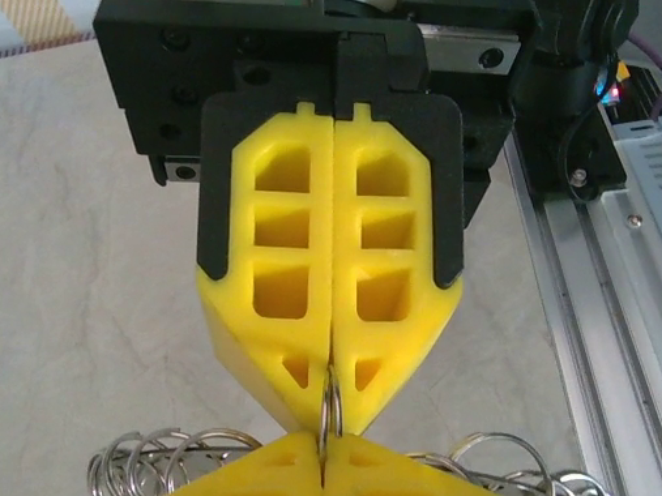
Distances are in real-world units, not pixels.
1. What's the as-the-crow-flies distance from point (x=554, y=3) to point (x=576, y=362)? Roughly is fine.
Approximately 9 inches.
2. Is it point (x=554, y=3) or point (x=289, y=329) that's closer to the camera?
Point (x=289, y=329), it seems.
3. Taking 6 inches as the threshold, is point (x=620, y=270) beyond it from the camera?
Yes.
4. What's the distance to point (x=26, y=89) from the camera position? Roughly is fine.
About 26 inches from the camera.
